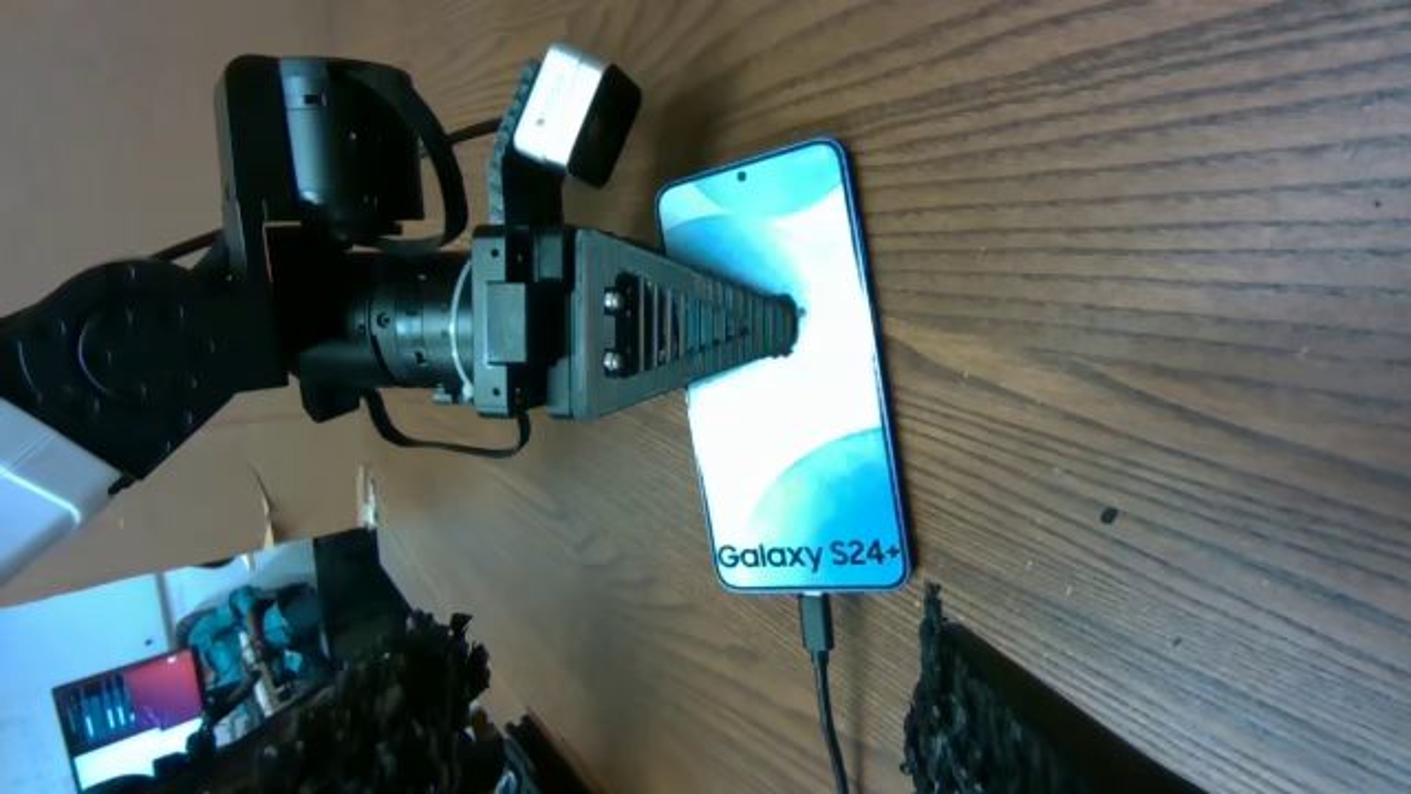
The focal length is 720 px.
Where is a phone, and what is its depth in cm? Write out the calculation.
Location: (761, 223)
Edges: (750, 158), (816, 590)
Apparent size = √((816 - 750)² + (590 - 158)²) = 437 px
Real size ≈ 16.2 cm
Depth = focal length × real size / apparent size = 720 × 16.2 / 437 = 26.7 cm
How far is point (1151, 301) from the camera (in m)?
0.182
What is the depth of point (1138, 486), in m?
0.190
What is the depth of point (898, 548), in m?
0.246
